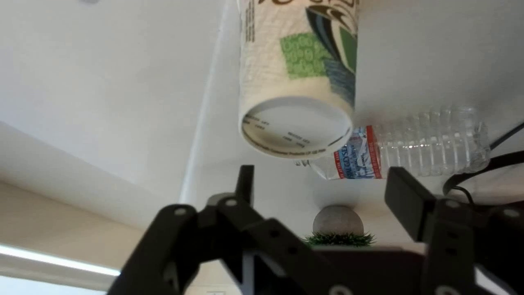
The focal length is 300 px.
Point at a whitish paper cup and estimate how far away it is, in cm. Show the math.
Position in the image: (299, 32)
Endpoints: (240, 78), (354, 80)
Size in the image = sqrt((354 - 240)^2 + (80 - 78)^2) = 114 px
True size ≈ 5.8 cm
Distance from the camera = focal length * true size / size in the image = 300 * 5.8 / 114 = 15.3 cm
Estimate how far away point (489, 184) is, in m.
0.43
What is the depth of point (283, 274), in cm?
7.8
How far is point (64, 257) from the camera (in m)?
0.63
